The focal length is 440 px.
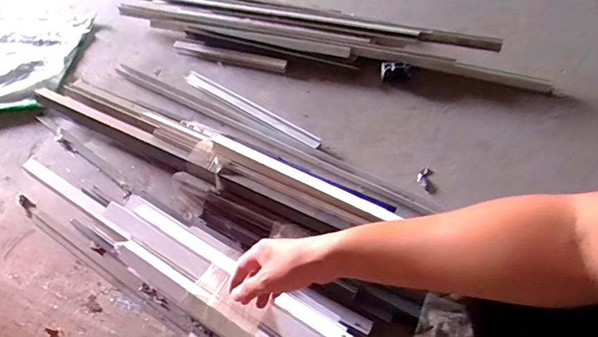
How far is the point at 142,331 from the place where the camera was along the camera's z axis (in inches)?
31.10

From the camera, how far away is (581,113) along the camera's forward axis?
1047mm

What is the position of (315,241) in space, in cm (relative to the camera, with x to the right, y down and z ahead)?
(1.9, 8.2, 50.4)

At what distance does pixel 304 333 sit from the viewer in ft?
2.085

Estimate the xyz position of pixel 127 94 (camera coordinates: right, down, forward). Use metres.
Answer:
(-0.457, -0.198, 1.184)

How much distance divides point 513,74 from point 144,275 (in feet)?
3.254

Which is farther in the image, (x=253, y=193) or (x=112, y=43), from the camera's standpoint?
(x=112, y=43)

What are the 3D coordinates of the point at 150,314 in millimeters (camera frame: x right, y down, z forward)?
(-269, 264, 806)

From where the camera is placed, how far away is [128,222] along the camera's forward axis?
76.3 centimetres

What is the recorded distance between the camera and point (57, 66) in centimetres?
126.1

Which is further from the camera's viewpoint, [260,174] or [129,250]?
[260,174]

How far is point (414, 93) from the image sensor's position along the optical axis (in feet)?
3.693

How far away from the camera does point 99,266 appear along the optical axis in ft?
2.858

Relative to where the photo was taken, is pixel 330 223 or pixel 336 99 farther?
pixel 336 99

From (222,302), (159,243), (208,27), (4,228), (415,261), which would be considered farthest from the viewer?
(208,27)

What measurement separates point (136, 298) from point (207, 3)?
2.834ft

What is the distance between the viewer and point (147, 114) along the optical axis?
3.084 ft

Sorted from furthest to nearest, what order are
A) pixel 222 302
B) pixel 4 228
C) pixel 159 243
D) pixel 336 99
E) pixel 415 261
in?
pixel 336 99 > pixel 4 228 > pixel 159 243 > pixel 222 302 > pixel 415 261

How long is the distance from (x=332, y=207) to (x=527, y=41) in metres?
0.740

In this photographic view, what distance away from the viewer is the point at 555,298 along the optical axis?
1.332ft

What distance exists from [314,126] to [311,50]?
25.4cm

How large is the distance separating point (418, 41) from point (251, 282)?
0.853 meters

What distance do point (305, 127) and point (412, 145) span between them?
10.12 inches
